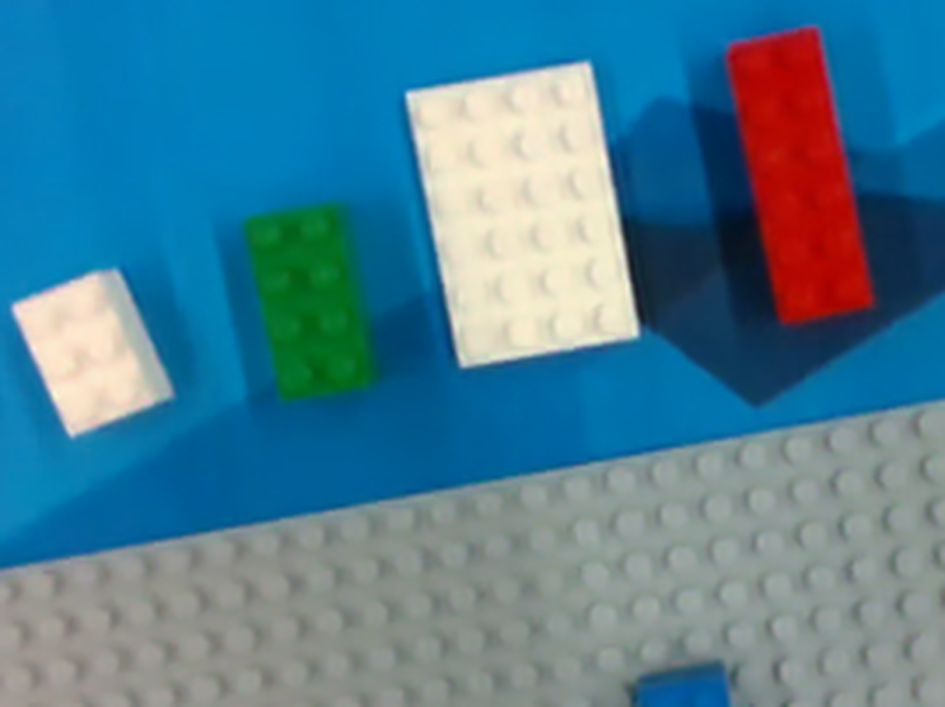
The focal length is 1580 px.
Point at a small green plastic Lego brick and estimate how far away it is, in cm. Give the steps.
Pixel: (302, 239)
Opposite edges: (291, 210), (330, 395)
Apparent span = √((330 - 291)² + (395 - 210)²) = 189 px
Real span ≈ 3.4 cm
Distance = focal length · real span / apparent span = 1580 · 3.4 / 189 = 28.4 cm
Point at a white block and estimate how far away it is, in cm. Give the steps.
Pixel: (512, 145)
Opposite edges: (499, 79), (548, 351)
Apparent span = √((548 - 499)² + (351 - 79)²) = 276 px
Real span ≈ 5.0 cm
Distance = focal length · real span / apparent span = 1580 · 5.0 / 276 = 28.6 cm
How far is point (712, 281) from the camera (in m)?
0.298
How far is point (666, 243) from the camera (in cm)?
29.6
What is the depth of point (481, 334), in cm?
29.1
